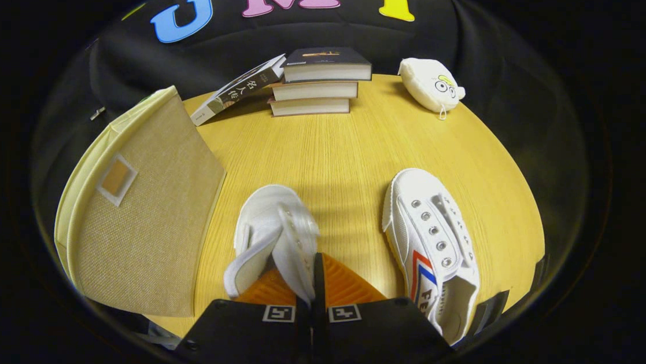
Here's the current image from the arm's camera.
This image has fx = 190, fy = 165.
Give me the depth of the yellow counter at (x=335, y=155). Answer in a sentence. The yellow counter at (x=335, y=155) is at a depth of 11.4 in.
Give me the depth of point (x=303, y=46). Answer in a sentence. Point (x=303, y=46) is at a depth of 20.4 in.
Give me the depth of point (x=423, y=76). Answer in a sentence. Point (x=423, y=76) is at a depth of 12.8 in.
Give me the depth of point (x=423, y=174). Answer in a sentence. Point (x=423, y=174) is at a depth of 7.6 in.
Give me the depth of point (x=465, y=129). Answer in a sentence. Point (x=465, y=129) is at a depth of 12.8 in.
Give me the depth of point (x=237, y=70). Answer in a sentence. Point (x=237, y=70) is at a depth of 21.8 in.
